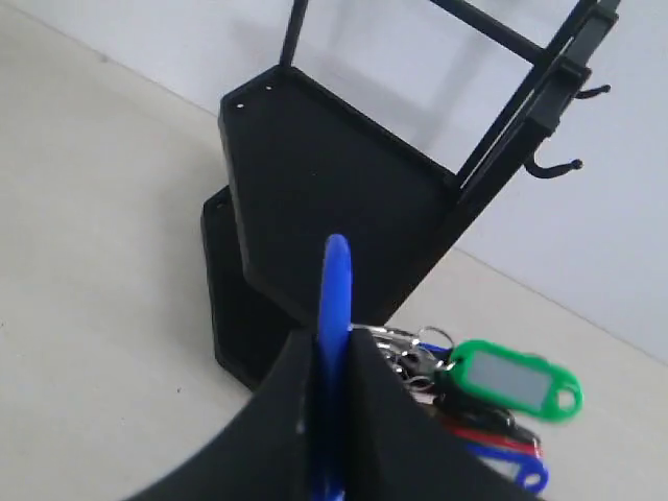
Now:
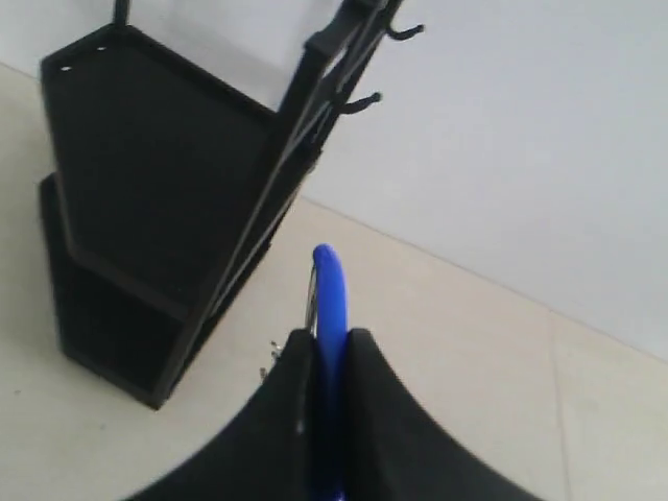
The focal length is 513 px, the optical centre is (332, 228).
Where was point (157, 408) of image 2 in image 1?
hidden
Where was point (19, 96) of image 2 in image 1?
[187, 124]
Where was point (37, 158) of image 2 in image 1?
[200, 182]
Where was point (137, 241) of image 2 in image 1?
[303, 272]
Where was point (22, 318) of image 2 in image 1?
[184, 327]
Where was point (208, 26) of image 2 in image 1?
[361, 66]
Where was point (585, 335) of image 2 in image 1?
out of view
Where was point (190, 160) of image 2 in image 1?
[347, 196]
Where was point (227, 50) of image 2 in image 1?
[376, 89]
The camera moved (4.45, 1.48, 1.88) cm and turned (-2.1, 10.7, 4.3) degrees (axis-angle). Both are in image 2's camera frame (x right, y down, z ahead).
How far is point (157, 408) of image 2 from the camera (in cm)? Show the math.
In image 1: hidden, so can't triangulate
Depth by eye ≈ 46.8 cm
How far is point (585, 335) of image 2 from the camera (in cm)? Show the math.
In image 1: out of view, so can't triangulate
Depth by eye ≈ 75.8 cm
